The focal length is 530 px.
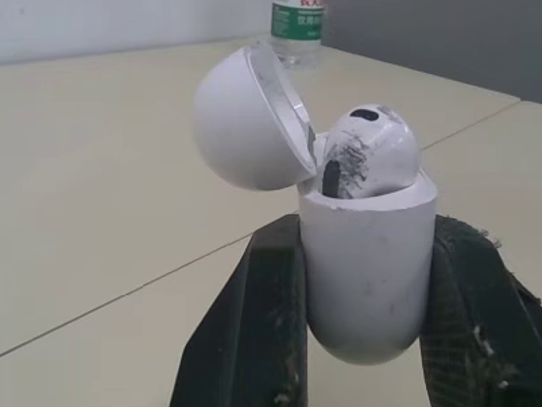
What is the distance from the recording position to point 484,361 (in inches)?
2.38

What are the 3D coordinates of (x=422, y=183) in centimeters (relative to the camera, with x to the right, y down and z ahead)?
(2.2, -0.3, 7.4)

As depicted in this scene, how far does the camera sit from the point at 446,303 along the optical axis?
70 millimetres

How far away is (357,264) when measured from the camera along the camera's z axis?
7.2cm

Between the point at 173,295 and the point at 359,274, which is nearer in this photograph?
the point at 359,274

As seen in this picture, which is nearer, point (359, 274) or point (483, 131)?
point (359, 274)

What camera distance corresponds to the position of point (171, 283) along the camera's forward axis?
259mm

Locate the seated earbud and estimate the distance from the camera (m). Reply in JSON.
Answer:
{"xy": [367, 150], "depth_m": 0.071}

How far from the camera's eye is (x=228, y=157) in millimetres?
74

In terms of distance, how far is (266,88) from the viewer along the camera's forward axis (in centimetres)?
7.2

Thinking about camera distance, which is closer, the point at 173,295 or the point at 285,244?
the point at 285,244

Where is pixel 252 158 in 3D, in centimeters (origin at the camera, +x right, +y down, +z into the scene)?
(-0.2, -0.6, 7.2)

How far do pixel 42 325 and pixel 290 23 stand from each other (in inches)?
19.40

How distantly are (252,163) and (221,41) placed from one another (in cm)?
73.7

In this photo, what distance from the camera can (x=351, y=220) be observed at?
0.069 metres

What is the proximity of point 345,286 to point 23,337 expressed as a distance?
190 millimetres

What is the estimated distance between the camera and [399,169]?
71 millimetres
